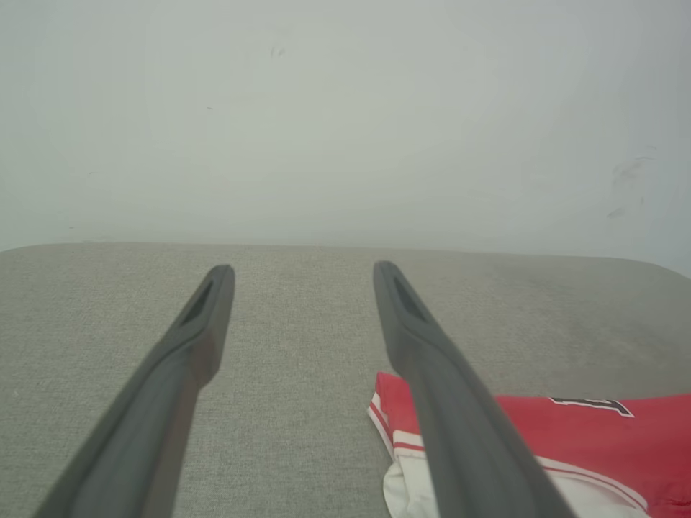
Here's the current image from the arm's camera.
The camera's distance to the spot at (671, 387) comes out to 355 mm.
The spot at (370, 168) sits 659 mm from the camera.
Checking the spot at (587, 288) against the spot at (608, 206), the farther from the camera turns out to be the spot at (608, 206).
